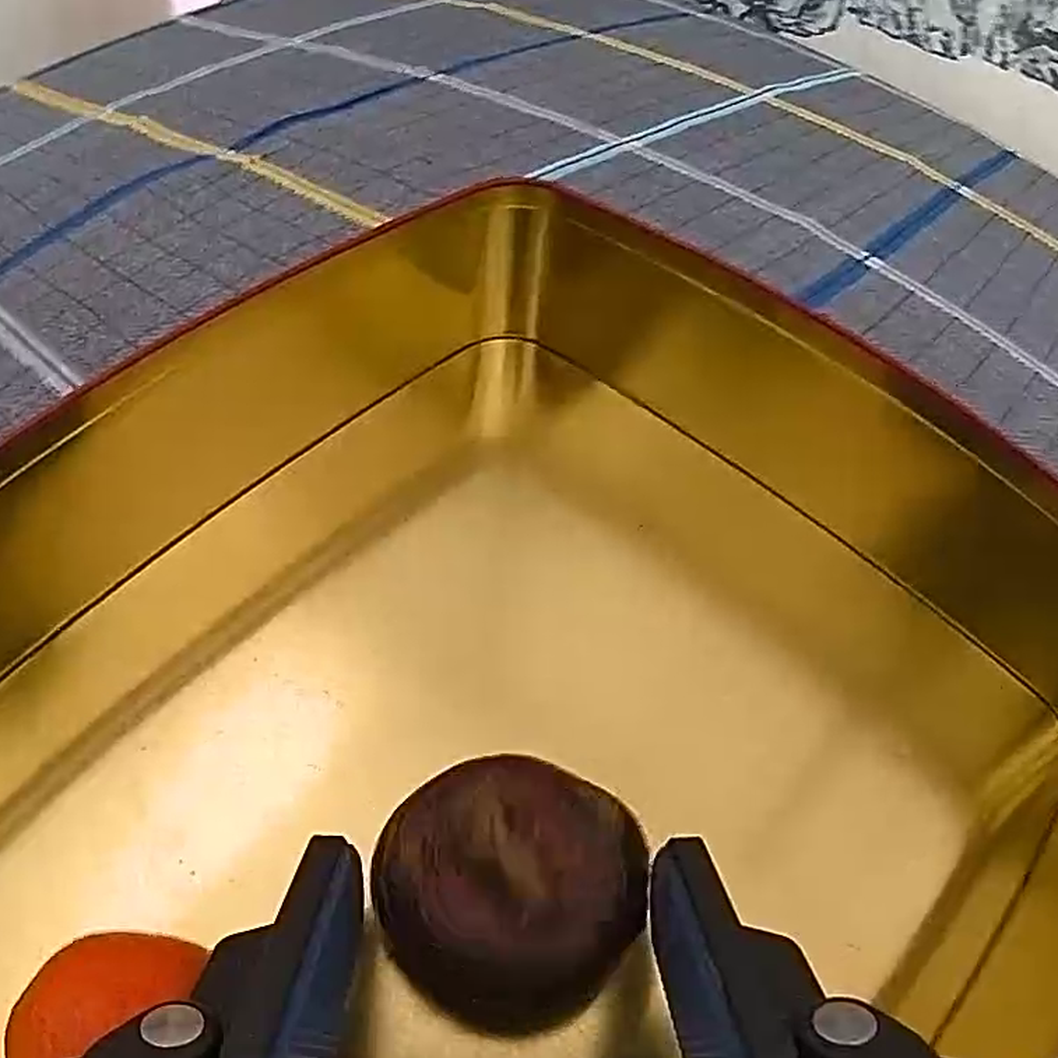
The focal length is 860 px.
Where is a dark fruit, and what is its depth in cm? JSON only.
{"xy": [505, 892], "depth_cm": 10.6}
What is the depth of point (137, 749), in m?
0.150
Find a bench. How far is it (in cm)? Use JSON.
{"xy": [368, 98], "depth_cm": 30.6}
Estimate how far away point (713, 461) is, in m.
0.191
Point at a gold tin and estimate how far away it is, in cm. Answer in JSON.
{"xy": [788, 473], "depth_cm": 17.8}
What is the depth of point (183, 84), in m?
0.322
